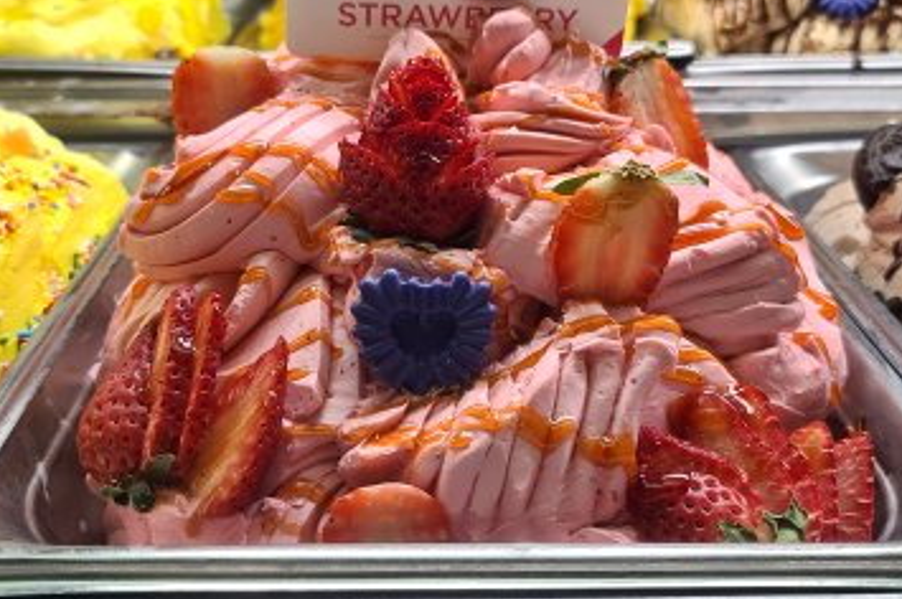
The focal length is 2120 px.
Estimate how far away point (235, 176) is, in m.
0.572
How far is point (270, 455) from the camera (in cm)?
52.2
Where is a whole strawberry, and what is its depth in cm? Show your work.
Location: (417, 158)
Endpoints: (410, 237), (423, 57)
Apparent size = sqrt((423 - 410)**2 + (237 - 57)**2) = 180 px
Real size ~ 4.7 cm
Depth = focal length * real size / apparent size = 2120 * 4.7 / 180 = 55.4 cm
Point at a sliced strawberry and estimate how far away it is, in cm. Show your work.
Location: (171, 374)
Endpoints: (158, 455), (186, 285)
Apparent size = sqrt((186 - 158)**2 + (455 - 285)**2) = 172 px
Real size ~ 4.3 cm
Depth = focal length * real size / apparent size = 2120 * 4.3 / 172 = 53.0 cm
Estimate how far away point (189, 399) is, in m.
0.529
